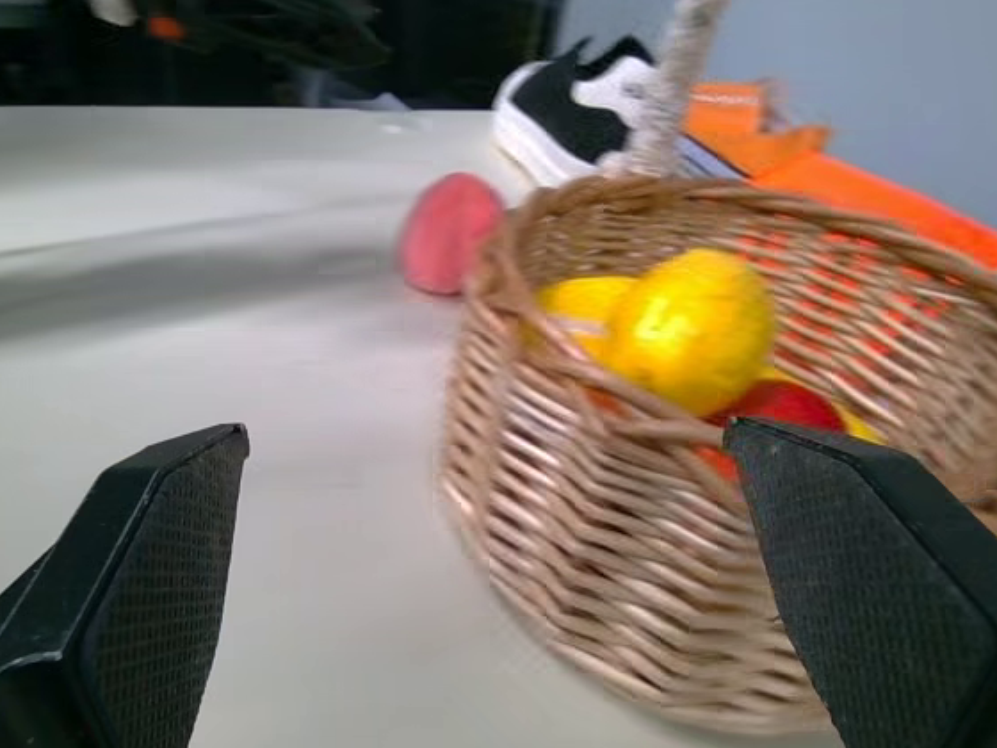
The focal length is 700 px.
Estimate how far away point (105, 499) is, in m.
0.07
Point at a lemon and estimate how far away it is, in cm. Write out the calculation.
Pixel: (691, 328)
Edges: (629, 292), (768, 361)
Size in the image = √((768 − 629)² + (361 − 292)²) = 155 px
True size ≈ 5.2 cm
Distance = focal length × true size ÷ size in the image = 700 × 5.2 ÷ 155 = 23.5 cm
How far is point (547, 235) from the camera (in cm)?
28.9
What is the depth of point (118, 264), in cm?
38.7
